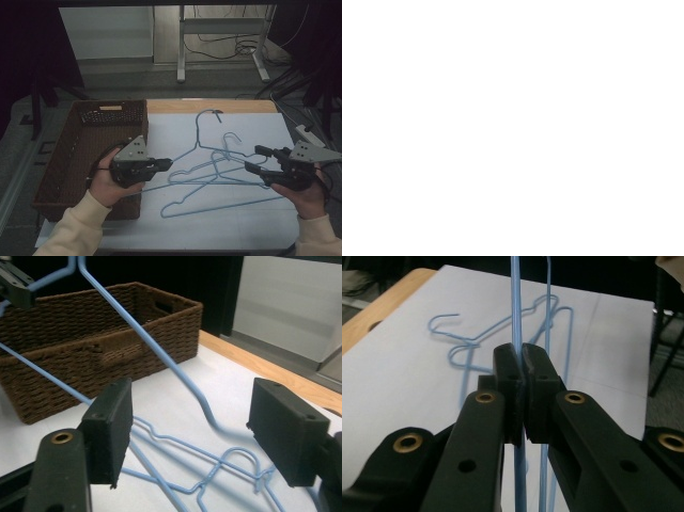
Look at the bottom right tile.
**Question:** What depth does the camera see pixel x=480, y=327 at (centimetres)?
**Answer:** 44.6

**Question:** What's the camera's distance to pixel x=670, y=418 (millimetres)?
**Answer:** 1075

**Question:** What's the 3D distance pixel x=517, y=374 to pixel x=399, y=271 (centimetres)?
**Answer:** 196.6

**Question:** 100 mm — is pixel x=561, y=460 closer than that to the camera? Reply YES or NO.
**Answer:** YES.

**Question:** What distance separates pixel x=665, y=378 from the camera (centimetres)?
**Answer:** 121.6

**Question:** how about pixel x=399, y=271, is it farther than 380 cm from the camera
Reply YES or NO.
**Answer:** NO.

